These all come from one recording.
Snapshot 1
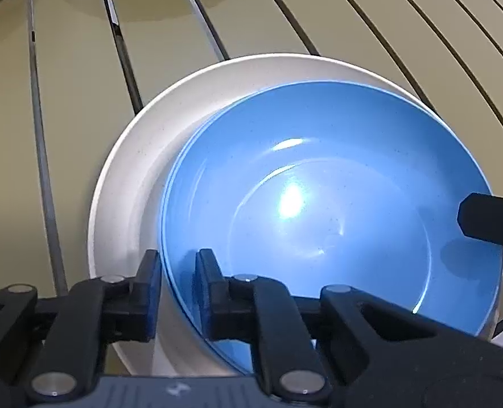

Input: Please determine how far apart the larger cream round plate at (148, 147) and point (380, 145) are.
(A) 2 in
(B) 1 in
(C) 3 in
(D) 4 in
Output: D
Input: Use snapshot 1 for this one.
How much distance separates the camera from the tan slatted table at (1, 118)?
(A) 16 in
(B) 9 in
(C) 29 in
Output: B
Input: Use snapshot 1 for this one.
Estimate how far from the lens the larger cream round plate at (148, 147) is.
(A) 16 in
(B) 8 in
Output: B
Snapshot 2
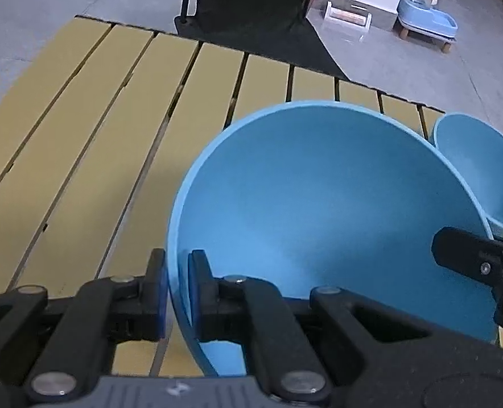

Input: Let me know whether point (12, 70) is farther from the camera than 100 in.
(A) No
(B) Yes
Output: A
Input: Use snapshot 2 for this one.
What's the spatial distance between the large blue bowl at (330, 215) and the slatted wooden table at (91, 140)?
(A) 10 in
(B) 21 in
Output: A
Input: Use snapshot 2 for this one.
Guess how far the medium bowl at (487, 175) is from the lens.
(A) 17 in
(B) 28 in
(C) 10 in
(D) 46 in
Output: A
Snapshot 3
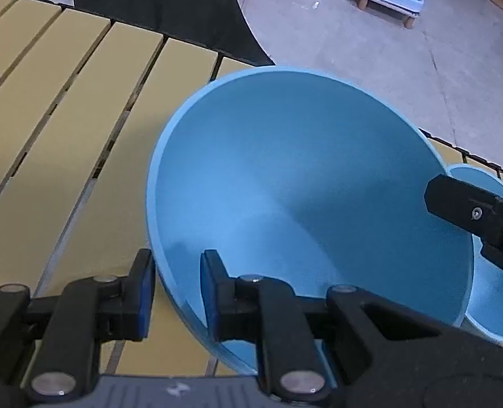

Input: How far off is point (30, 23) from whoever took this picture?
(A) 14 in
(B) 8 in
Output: A
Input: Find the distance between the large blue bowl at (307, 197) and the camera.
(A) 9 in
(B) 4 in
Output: A
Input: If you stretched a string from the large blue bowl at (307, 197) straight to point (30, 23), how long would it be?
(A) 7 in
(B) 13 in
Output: B
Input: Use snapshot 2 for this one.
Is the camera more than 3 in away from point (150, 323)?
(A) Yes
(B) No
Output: A
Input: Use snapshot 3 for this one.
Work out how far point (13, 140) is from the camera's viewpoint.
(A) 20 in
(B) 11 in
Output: B
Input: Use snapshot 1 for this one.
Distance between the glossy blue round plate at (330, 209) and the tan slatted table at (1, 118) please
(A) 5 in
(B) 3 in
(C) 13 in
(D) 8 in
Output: D
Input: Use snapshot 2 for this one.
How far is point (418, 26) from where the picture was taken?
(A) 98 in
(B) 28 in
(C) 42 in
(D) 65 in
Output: D
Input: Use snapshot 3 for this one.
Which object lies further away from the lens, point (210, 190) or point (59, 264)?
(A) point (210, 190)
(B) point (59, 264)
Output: B
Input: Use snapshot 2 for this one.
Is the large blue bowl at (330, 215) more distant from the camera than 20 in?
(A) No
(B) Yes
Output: A
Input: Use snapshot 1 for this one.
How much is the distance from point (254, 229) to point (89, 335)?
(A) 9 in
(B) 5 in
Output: B
